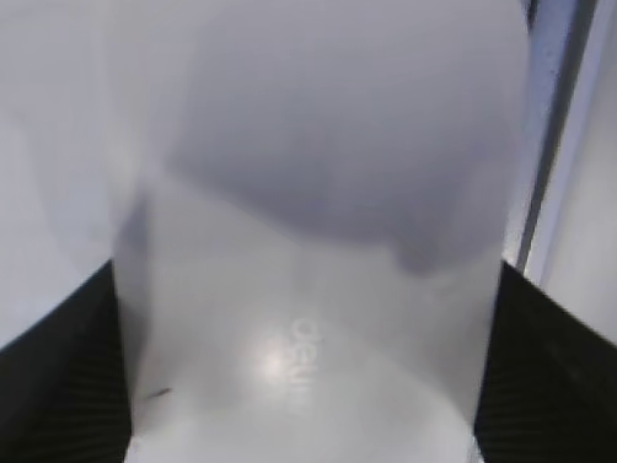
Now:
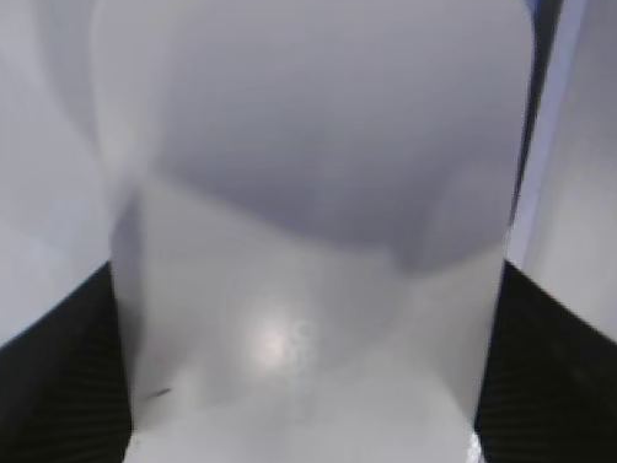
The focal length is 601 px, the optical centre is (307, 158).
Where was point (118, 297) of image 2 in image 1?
on the gripper
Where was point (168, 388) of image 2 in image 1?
moved
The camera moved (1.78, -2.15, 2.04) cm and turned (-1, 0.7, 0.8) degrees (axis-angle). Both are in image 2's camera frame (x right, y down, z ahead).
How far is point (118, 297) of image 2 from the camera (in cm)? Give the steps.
In image 1: it moves with the camera, so can't triangulate
Depth ≈ 9.8 cm
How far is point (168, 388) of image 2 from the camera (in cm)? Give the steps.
In image 1: it moved, so can't triangulate
Depth ≈ 10.3 cm
